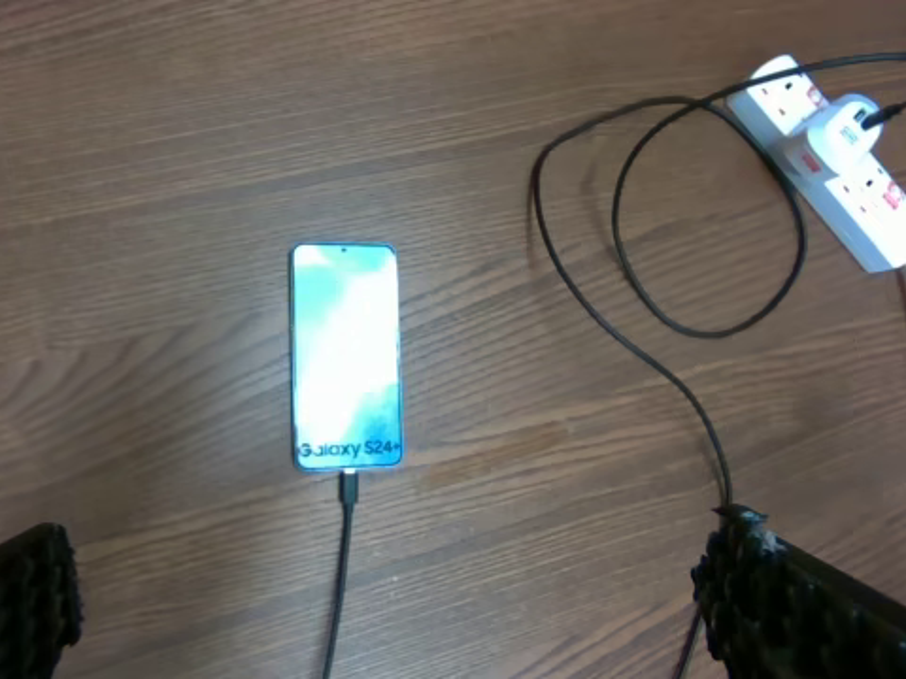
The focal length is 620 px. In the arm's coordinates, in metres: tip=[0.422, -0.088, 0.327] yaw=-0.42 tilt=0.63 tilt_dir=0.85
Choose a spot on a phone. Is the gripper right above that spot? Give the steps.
Phone: pixel (346, 387)
Spot straight below the gripper: (264, 454)
Gap right in the image ≈ 0.054 m
Gap up in the image ≈ 0.047 m
Image right, in the arm's axes = (cos(yaw), sin(yaw)) = (cos(-0.42), sin(-0.42)) = (0.913, -0.408)
Image up, in the arm's axes = (-sin(yaw), cos(yaw)) = (0.408, 0.913)
Move = gap right × image right + gap up × image up = 0.054 × (0.913, -0.408) + 0.047 × (0.408, 0.913) = (0.068, 0.021) m
Goal = tip + move = (0.422, -0.088) + (0.068, 0.021) = (0.490, -0.067) m
Length of the move = √(0.068² + 0.021²) = 0.071 m
Lined up (within 0.02 m)? 0.071 ≥ 0.02, so no
